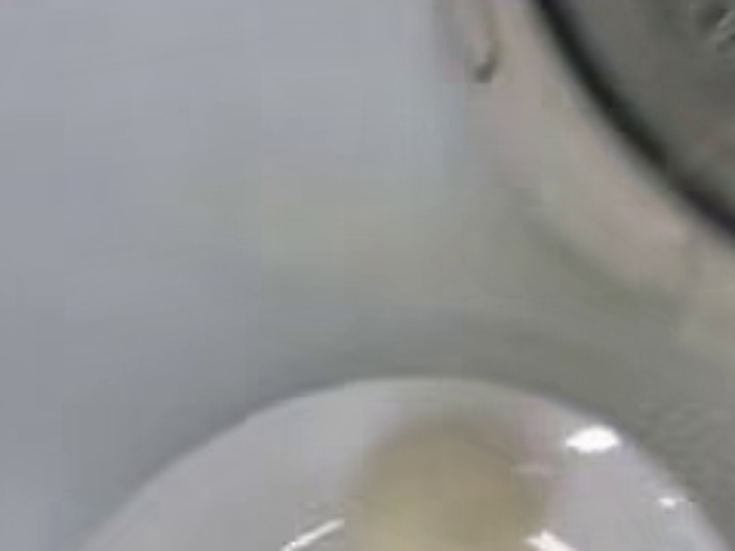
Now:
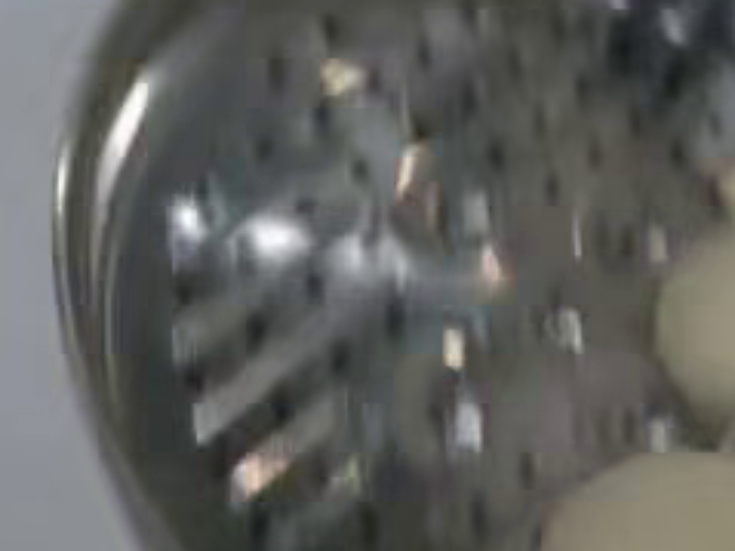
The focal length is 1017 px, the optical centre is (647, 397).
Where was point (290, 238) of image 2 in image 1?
out of view
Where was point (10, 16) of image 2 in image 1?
out of view
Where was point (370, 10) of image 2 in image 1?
out of view
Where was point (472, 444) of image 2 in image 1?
out of view
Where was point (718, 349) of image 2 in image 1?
out of view
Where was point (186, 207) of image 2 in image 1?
out of view
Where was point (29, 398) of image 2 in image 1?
out of view
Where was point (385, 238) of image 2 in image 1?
out of view
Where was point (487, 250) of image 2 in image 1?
out of view
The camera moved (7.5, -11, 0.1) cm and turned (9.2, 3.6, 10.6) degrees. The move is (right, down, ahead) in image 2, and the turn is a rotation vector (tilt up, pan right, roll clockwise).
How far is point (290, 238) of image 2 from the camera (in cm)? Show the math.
In image 1: out of view, so can't triangulate
Depth ≈ 34.0 cm
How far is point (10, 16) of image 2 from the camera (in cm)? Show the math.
In image 1: out of view, so can't triangulate
Depth ≈ 46.0 cm
